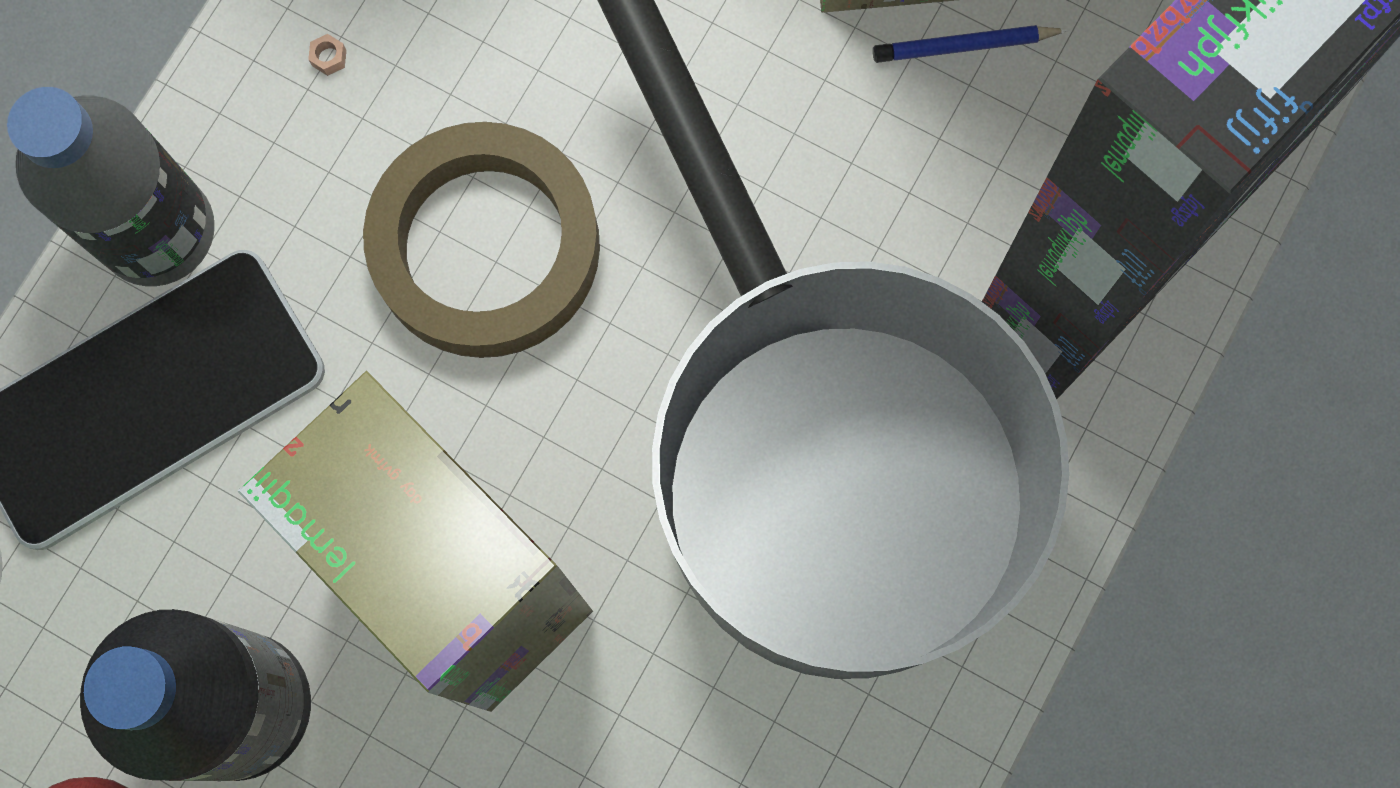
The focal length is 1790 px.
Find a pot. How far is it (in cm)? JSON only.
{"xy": [841, 434], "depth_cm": 82.4}
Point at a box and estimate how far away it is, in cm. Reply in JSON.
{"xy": [416, 548], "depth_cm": 64.4}
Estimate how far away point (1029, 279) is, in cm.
71.9
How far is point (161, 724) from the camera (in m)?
0.671
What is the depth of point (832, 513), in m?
0.816
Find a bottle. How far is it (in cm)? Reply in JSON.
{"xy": [193, 699], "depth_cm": 67.8}
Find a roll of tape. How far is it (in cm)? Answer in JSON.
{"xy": [449, 164], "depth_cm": 83.8}
